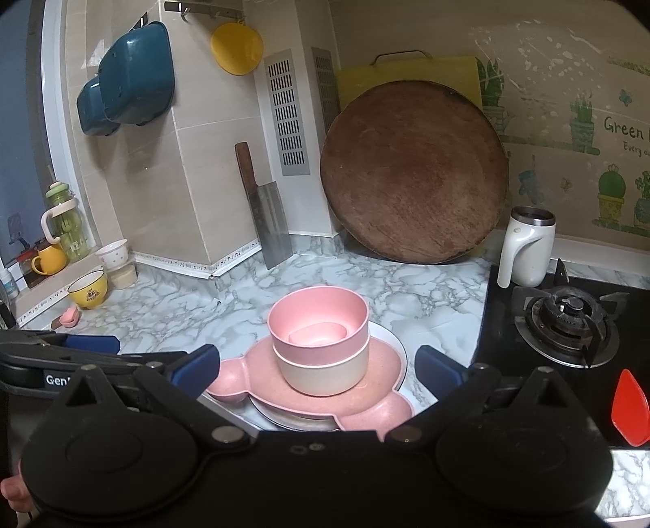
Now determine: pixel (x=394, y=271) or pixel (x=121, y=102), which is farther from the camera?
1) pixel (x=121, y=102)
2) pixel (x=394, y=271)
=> 2) pixel (x=394, y=271)
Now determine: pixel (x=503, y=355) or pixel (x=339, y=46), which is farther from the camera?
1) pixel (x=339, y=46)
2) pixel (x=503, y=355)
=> 1) pixel (x=339, y=46)
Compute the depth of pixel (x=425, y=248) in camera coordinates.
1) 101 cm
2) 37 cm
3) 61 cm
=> 3) 61 cm
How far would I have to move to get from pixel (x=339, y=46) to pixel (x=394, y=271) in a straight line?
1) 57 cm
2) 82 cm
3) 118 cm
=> 1) 57 cm
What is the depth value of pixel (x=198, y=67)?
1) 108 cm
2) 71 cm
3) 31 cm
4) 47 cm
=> 4) 47 cm
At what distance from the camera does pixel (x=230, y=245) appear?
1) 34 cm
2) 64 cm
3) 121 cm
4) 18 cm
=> 2) 64 cm
